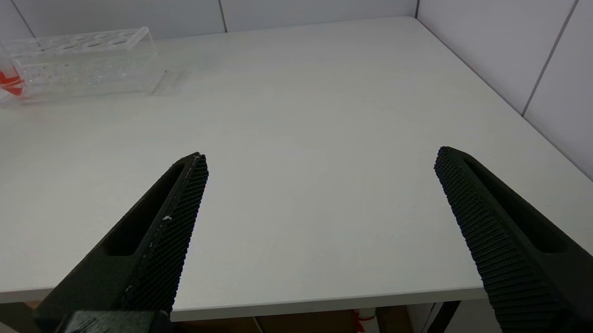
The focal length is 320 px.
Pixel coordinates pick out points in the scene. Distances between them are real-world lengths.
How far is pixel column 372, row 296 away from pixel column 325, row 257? 4.9 cm
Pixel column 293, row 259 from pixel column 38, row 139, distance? 39.7 cm
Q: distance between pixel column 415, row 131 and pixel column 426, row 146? 3.1 cm
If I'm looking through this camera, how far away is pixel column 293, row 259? 27.0 cm
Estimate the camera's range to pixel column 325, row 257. 26.9 cm
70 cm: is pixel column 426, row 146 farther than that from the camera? No
